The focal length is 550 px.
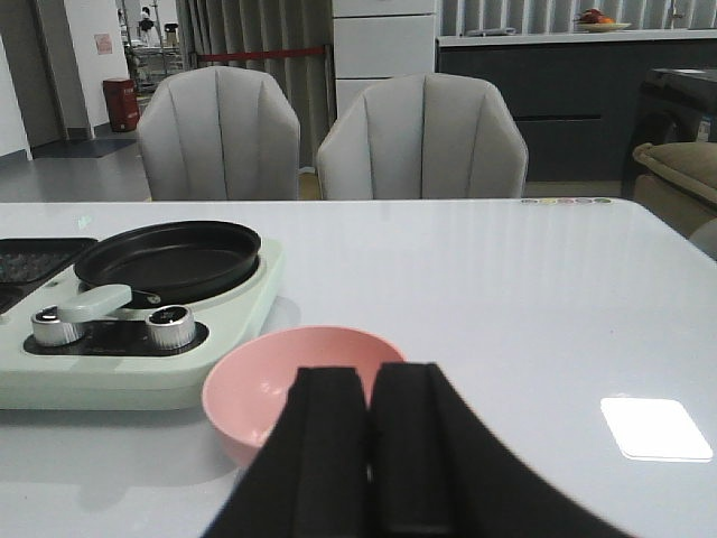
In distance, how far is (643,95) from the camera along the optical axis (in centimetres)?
204.0

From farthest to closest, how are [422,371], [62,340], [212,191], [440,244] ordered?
[212,191]
[440,244]
[62,340]
[422,371]

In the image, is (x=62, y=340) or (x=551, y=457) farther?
(x=62, y=340)

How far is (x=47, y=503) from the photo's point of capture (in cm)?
34.2

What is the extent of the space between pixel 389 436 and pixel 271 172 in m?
1.68

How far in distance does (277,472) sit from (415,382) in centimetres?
3.9

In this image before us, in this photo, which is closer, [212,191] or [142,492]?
[142,492]

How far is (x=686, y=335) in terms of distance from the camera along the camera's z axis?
0.50 metres

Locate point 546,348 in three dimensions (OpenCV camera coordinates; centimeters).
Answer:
(16.1, 8.0, 48.4)

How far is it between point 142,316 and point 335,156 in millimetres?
888

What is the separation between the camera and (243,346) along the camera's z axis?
386 millimetres

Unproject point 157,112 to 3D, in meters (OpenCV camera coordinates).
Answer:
(-0.607, -0.426, 1.631)

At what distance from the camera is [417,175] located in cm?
134.5

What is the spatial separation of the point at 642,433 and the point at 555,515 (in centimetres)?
37.1

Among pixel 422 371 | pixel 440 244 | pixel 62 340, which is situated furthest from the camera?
pixel 440 244

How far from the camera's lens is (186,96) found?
66.44 inches

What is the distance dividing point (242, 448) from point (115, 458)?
129mm

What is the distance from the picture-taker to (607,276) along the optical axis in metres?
0.61

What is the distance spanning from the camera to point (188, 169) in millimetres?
1713

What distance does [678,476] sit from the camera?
1.134 feet

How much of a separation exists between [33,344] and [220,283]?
0.14 metres

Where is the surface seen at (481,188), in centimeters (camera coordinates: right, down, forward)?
(27.3, -15.8, 126.7)

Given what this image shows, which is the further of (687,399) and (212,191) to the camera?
(212,191)
